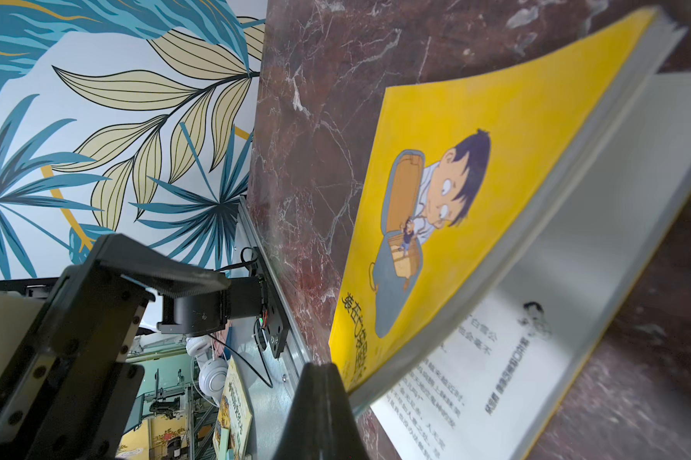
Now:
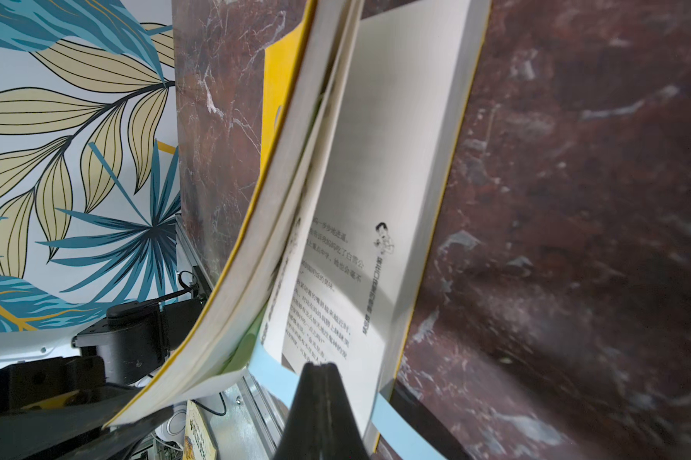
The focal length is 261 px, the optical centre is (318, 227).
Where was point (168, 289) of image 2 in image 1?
[224, 261]
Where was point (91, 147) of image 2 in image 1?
[181, 126]
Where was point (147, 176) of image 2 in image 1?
[222, 157]
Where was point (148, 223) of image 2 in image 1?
[217, 200]
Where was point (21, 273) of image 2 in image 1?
[114, 226]
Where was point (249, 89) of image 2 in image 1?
[344, 96]
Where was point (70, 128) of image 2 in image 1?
[168, 108]
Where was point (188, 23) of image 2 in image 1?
[284, 21]
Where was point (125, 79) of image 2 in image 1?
[217, 68]
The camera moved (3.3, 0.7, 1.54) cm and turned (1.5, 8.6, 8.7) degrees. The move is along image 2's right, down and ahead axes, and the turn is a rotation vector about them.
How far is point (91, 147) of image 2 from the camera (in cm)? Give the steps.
Match in image 1: (181, 126)
Lens distortion: small, but non-square pixels can throw off triangulation
Estimated depth ≈ 49.7 cm
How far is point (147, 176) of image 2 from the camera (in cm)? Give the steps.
Match in image 1: (222, 157)
Lens distortion: small
With the camera's turn undone = (222, 157) rotated by (-1.5, -8.6, -8.7) degrees = (166, 179)
Parallax in x = 166 - 147 = 19 px
Pixels from centre = 166 - 318 = -152 px
Depth = (focal length × move right - pixels from centre × move ahead) / parallax = (261 × 3.3 - (-152) × 1.54) / 19 = (861.3 - (-234.08)) / 19 = 1095.38 / 19 = 57.7 cm
